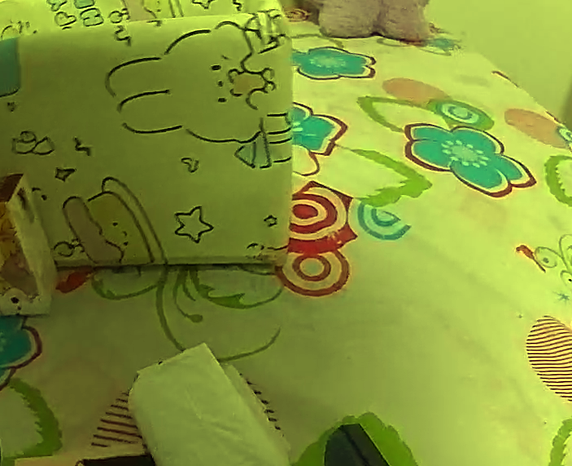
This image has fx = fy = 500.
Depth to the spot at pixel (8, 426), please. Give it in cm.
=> Somewhere near 13.1 cm.
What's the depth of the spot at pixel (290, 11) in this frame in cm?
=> It's 58.8 cm away.
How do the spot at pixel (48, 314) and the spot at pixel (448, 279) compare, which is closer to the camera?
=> Should be the spot at pixel (48, 314).
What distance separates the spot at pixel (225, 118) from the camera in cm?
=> Roughly 15.5 cm.
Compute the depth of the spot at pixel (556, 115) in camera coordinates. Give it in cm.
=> Around 72.7 cm.
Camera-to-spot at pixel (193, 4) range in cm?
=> Around 26.1 cm.
